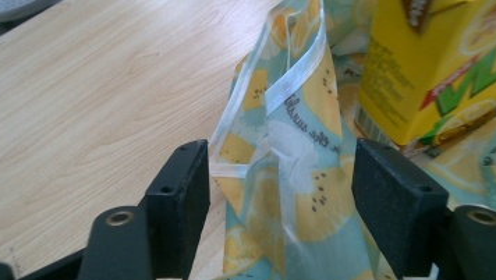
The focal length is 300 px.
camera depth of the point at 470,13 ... 3.8 in
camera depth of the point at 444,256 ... 2.6 in
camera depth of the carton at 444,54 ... 4.3 in
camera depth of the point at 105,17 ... 12.8 in
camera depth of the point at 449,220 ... 2.7 in
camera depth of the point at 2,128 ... 10.2 in
